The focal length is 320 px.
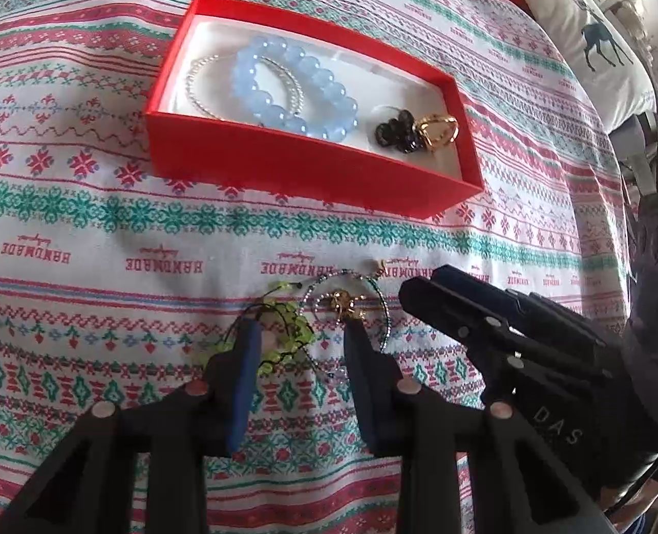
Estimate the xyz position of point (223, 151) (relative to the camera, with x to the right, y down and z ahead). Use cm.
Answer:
(-4.6, -5.1, 12.7)

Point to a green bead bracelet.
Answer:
(285, 321)

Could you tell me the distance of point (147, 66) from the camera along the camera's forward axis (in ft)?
0.472

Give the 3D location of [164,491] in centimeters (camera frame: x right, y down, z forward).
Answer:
(-3.1, 4.6, 4.5)

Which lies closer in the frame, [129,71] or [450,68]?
[129,71]

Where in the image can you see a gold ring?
[440, 130]

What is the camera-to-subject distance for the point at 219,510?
0.116 metres

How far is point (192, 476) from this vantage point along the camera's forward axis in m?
0.050

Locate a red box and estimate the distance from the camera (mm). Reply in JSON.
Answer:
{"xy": [293, 168], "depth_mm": 146}

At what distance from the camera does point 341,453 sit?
152 millimetres

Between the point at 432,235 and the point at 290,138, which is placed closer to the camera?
the point at 290,138

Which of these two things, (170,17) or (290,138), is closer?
(290,138)

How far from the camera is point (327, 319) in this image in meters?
0.172

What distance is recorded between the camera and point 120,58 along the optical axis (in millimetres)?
132

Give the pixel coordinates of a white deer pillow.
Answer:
[595,50]

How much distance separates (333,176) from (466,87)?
0.774 ft

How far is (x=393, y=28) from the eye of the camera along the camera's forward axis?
0.801 ft

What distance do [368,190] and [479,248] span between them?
0.397 ft

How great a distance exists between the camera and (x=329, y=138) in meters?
0.146

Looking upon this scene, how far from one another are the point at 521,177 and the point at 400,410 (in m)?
0.314

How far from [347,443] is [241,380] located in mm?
105

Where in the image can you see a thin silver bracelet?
[198,81]

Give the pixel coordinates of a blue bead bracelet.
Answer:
(293,86)
